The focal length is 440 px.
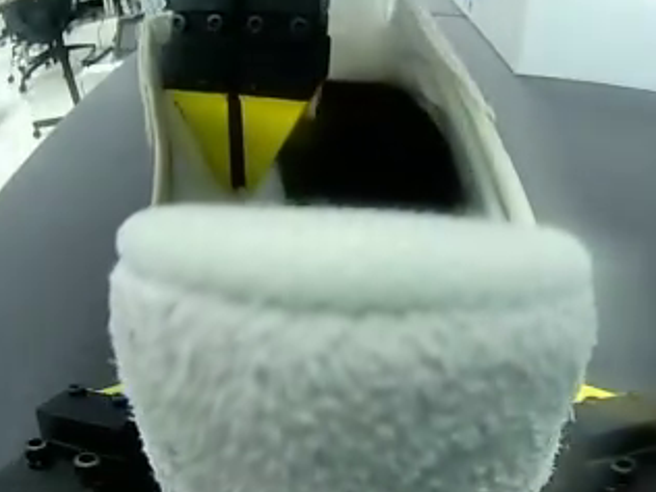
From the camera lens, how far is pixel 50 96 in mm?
2265

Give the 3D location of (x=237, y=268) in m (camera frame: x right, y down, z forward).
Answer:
(-0.009, 0.002, 0.045)

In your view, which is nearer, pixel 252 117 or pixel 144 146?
pixel 252 117

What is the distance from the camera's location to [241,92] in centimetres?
11.3

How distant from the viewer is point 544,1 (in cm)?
28.2

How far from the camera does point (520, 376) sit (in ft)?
0.15

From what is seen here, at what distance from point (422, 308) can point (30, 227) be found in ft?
0.84

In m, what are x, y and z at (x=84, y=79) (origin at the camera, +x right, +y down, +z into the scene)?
(-1.113, -0.714, 1.651)

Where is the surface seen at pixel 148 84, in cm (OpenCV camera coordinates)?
(-5.3, -4.6, 11.4)

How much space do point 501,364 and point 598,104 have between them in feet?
1.13

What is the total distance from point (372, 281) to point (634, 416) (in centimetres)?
6.0

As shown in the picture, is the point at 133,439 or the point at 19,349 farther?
the point at 19,349

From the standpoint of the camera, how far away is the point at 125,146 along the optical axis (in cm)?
27.3

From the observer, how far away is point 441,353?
0.04m

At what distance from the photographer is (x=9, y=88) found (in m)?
2.55

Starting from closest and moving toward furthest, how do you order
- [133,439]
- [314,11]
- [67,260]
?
[133,439] → [314,11] → [67,260]

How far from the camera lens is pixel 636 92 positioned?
1.041ft

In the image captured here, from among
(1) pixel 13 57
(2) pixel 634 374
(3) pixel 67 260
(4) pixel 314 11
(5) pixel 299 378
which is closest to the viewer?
(5) pixel 299 378

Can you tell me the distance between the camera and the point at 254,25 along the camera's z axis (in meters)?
0.10

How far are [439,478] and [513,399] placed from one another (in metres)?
0.01

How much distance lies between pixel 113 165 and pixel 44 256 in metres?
0.08

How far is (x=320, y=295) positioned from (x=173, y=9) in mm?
102
